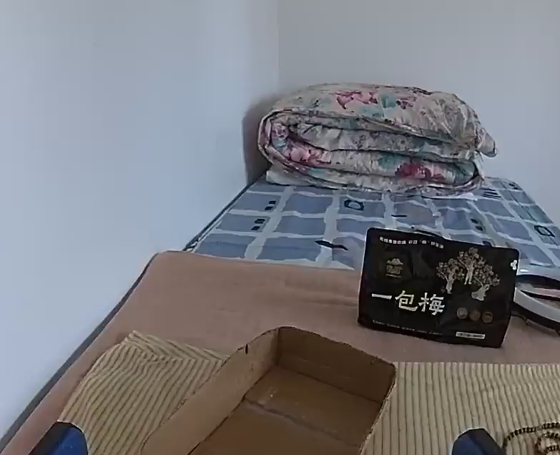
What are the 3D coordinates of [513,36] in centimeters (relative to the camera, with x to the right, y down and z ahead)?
(94.1, -82.3, 150.9)

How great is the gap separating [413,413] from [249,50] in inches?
46.97

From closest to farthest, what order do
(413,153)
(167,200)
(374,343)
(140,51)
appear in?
1. (374,343)
2. (140,51)
3. (167,200)
4. (413,153)

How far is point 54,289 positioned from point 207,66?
2.235 ft

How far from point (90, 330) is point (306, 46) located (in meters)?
1.463

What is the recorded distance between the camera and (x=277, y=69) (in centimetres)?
173.7

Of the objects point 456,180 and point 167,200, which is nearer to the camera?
point 167,200

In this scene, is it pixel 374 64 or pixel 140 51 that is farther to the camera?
pixel 374 64

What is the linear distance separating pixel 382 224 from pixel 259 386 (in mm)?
679

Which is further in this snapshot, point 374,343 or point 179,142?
point 179,142

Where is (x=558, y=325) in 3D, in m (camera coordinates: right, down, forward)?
(0.469, 0.143, 0.618)

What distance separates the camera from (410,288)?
62.7 centimetres

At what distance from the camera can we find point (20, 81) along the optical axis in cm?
44.2

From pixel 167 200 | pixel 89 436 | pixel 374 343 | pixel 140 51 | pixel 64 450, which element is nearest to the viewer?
pixel 64 450

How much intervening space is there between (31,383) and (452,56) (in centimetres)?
176.3

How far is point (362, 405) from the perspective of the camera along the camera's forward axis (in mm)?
484

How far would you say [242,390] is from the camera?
0.493 meters

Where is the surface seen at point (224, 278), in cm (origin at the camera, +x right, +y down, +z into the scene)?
(-10.0, 9.0, 78.2)

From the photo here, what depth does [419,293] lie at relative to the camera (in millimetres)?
624

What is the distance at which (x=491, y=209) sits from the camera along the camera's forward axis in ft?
4.274

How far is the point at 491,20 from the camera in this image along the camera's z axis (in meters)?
1.510

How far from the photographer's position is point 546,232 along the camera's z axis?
1134 millimetres

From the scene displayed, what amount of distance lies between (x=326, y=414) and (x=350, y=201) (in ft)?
2.854
